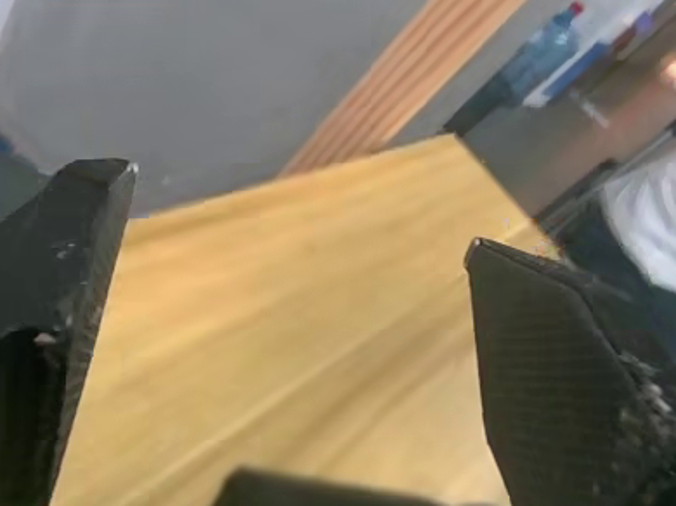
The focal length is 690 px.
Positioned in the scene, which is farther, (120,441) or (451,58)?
(451,58)

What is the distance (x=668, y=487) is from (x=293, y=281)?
281 mm

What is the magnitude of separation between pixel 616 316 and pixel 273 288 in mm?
260

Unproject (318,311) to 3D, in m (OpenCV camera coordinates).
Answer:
(-0.010, 0.028, 0.338)

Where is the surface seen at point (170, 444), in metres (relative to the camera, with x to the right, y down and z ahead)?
(-0.062, 0.071, 0.254)

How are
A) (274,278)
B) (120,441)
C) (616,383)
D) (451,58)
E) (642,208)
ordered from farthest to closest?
(642,208) > (451,58) > (274,278) > (120,441) > (616,383)

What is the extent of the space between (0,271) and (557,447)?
0.063 metres

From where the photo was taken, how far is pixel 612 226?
1.183 metres

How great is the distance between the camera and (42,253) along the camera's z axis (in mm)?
68

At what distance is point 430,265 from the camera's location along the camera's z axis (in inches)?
16.77

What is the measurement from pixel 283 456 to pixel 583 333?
213 mm

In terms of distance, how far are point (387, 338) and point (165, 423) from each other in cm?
13.2

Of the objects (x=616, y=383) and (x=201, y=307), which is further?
(x=201, y=307)

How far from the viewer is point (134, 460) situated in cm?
24.4

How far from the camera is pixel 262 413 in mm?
281

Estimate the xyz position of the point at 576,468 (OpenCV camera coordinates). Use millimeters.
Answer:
(25, 23, 77)

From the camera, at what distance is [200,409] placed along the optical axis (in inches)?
10.62

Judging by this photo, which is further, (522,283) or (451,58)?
(451,58)

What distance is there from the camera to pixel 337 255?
0.379m

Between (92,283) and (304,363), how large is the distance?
0.244m

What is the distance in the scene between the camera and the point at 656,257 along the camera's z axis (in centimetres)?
113.8

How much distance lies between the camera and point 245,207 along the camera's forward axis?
0.372m

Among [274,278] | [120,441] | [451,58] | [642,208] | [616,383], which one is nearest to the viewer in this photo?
[616,383]
